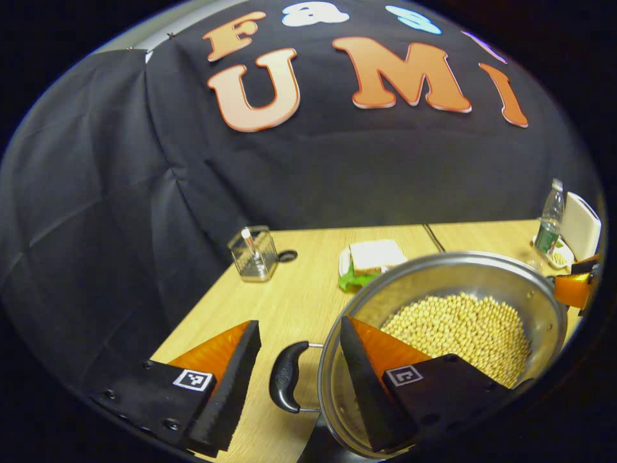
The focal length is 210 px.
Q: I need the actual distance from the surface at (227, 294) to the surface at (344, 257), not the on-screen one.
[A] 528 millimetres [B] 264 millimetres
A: [B] 264 millimetres
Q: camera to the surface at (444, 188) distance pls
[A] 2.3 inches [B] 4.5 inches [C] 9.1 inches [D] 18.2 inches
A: [D] 18.2 inches
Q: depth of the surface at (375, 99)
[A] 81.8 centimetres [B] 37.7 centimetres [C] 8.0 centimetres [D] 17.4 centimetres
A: [B] 37.7 centimetres
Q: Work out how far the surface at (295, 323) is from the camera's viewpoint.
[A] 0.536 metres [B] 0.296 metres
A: [B] 0.296 metres
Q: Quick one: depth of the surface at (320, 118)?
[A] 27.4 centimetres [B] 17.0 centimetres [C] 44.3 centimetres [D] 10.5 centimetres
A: [C] 44.3 centimetres
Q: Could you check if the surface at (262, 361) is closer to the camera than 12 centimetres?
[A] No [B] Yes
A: [A] No
